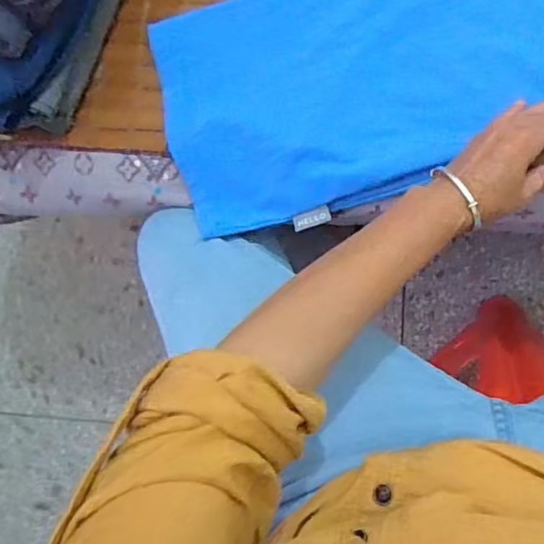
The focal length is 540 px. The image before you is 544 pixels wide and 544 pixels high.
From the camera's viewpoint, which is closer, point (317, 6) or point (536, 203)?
point (536, 203)

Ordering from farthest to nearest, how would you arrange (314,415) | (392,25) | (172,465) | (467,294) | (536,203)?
(467,294) → (392,25) → (536,203) → (314,415) → (172,465)

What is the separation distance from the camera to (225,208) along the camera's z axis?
535 mm

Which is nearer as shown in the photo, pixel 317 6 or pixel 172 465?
pixel 172 465

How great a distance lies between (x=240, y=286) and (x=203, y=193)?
0.314ft

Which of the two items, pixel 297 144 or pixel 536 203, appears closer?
pixel 536 203

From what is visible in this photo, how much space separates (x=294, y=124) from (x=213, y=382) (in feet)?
1.007

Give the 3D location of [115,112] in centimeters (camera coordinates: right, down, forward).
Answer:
(-15.0, -16.5, 59.4)

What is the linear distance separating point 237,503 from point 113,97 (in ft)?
1.471

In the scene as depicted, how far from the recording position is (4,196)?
2.064 ft

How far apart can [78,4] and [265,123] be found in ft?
0.646

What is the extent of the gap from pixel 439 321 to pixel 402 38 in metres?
0.532

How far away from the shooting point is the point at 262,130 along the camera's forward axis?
1.732 ft

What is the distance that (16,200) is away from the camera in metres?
0.630

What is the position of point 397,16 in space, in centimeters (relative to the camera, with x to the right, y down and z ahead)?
(12.0, -24.5, 48.6)

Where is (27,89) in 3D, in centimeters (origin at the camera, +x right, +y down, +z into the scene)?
(-20.8, -16.6, 53.7)

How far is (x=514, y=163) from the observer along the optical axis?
1.177ft

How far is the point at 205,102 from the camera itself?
52.9 centimetres

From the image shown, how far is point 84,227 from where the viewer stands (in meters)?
1.170

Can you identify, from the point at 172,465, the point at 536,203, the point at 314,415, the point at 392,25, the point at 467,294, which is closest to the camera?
the point at 172,465

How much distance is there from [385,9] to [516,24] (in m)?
0.125

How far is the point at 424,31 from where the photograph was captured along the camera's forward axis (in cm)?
47.8

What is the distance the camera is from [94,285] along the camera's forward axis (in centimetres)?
118.2
